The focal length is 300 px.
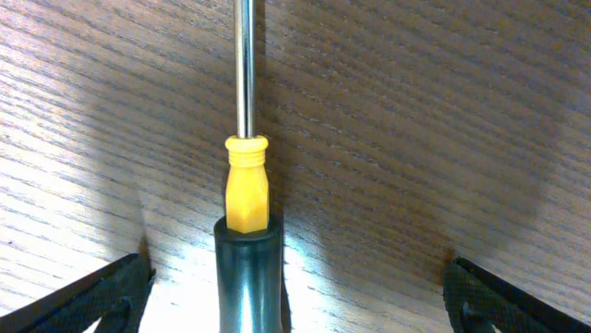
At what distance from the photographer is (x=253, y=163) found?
0.076 meters

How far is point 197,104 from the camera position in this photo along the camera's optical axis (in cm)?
8.3

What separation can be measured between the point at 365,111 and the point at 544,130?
0.169 ft

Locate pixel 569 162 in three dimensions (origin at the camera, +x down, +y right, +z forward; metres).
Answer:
(-0.001, 0.079, 0.087)

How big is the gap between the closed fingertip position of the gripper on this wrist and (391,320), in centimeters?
4.0

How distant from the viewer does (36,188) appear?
90 millimetres

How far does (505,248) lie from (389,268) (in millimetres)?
38

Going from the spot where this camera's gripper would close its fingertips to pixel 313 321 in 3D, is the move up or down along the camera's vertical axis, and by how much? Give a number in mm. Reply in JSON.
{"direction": "down", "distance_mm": 20}

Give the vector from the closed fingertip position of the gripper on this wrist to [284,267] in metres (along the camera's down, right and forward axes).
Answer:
(-0.001, -0.003, 0.002)

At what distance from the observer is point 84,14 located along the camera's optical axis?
0.077m

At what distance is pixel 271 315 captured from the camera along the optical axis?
0.086m

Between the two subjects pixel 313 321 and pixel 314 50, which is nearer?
pixel 314 50

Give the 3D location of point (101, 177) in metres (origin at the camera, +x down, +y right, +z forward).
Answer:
(0.003, -0.059, 0.089)

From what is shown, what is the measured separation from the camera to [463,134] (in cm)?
8.5

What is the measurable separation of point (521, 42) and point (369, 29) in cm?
4.0

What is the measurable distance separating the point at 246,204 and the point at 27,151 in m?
0.068

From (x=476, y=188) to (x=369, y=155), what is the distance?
0.034 metres

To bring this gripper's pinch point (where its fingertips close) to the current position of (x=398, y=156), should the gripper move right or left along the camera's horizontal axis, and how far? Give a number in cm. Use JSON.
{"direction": "right", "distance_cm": 3.0}

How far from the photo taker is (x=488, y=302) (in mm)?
73

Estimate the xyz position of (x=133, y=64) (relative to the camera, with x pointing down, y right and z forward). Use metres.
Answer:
(-0.028, -0.044, 0.080)

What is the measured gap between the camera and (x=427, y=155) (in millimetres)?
87

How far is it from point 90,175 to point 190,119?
0.118 ft

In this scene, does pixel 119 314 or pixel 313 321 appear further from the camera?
pixel 313 321

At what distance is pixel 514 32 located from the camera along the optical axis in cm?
7.7
